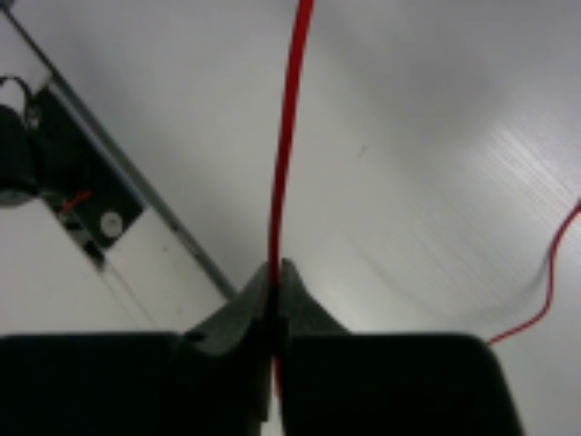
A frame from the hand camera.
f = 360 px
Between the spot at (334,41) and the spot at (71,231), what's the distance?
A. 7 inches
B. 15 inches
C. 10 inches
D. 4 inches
B.

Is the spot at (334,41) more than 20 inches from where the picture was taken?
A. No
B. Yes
A.

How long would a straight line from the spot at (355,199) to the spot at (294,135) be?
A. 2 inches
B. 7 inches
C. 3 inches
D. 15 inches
C.

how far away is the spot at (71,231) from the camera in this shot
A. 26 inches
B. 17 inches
B.

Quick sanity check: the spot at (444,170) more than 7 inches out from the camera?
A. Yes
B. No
A.

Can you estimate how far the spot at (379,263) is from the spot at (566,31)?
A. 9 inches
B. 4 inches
A.

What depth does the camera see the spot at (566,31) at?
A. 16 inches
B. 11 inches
B.

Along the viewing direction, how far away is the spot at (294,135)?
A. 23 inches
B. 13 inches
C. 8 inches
B.

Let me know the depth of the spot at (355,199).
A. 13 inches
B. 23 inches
A.

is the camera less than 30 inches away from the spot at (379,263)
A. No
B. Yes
B.

